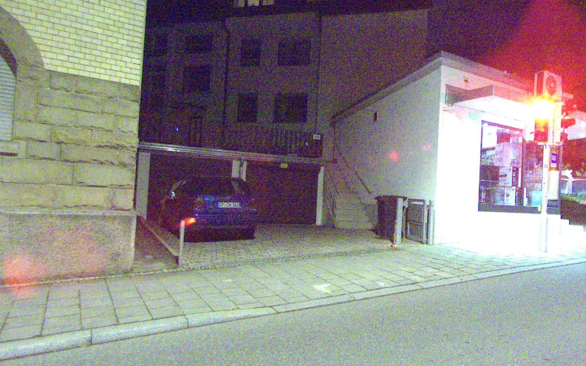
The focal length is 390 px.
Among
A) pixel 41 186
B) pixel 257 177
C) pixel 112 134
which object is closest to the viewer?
pixel 41 186

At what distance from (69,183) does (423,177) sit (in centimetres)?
727

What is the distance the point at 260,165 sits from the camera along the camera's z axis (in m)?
13.2

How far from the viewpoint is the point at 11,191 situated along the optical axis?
16.5ft

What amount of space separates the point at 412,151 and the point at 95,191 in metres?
7.31

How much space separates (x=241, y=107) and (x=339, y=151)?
874 cm

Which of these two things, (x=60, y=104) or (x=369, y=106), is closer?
(x=60, y=104)

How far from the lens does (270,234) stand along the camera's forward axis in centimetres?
927

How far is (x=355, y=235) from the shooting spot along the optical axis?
31.5 feet

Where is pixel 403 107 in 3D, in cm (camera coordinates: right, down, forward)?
(304, -199, 1039)

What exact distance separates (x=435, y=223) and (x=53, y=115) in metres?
7.65

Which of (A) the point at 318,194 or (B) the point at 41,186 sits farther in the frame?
(A) the point at 318,194

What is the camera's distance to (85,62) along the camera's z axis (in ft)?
17.9

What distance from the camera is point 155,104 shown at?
879 inches

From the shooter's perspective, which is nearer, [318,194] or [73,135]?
[73,135]

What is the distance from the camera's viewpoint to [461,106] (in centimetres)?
920

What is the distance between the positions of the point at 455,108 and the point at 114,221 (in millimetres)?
7721

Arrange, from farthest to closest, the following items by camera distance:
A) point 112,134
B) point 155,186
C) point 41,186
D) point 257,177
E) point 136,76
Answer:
point 257,177, point 155,186, point 136,76, point 112,134, point 41,186

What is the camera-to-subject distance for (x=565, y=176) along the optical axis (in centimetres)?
4598

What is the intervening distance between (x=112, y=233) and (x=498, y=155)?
32.7 ft

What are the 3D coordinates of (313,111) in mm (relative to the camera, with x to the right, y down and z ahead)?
(1002, -3232, 18152)

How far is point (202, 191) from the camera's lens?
8.07 meters

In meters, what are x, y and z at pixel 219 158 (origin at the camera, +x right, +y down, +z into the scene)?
(-2.39, -0.78, 12.77)
